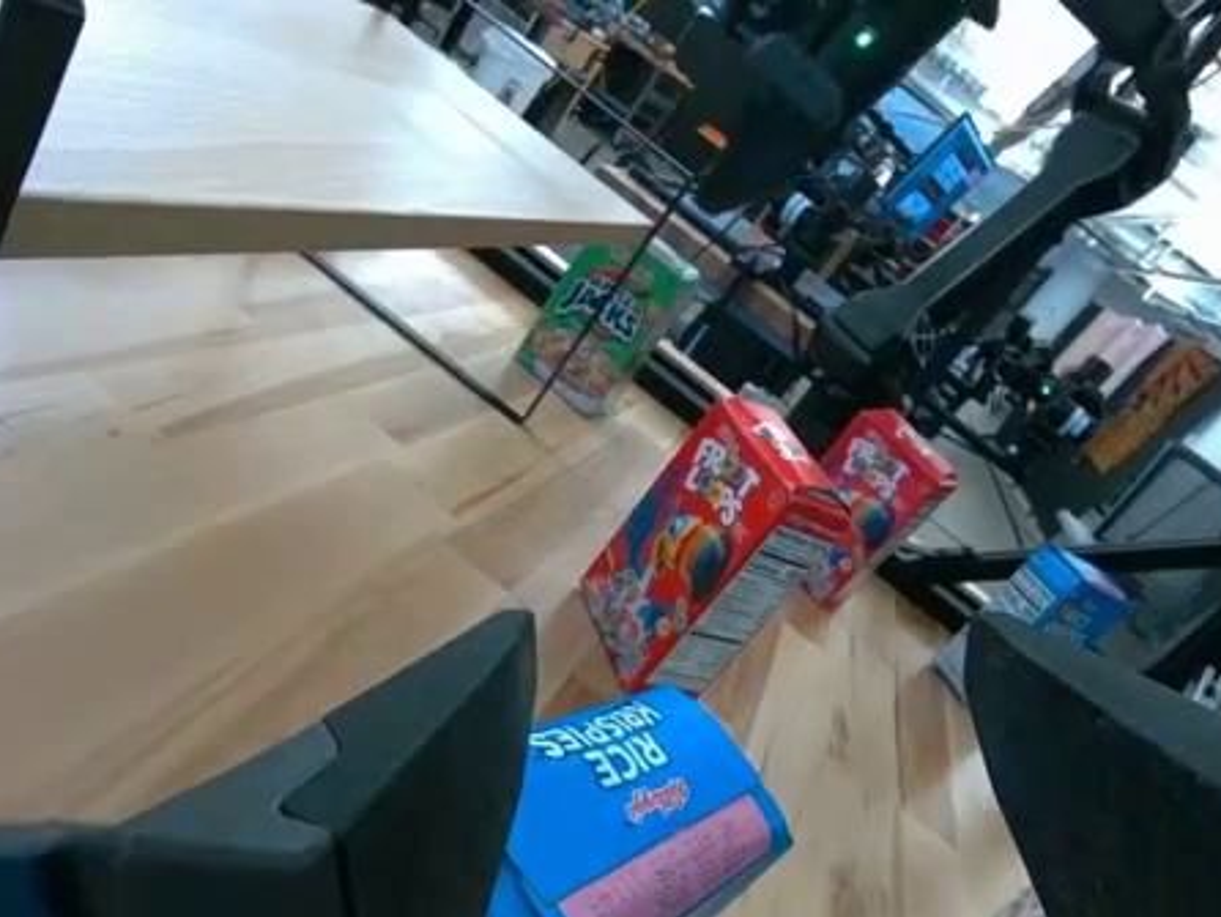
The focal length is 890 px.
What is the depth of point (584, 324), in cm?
59.1
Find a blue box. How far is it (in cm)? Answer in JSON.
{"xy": [650, 825], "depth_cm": 14.3}
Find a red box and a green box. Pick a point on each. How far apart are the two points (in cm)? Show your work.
Red box: at (735, 524), depth ~ 37.3 cm
Green box: at (641, 302), depth ~ 58.8 cm
Difference in the image plane ~ 14.9 cm
Depth difference = 58.8 - 37.3 = 21.5 cm
Total distance = sqrt(difference in the image plane**2 + depth difference**2) = sqrt(14.9**2 + 21.5**2) = 26.2 cm
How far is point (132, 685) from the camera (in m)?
0.25
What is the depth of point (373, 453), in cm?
42.4
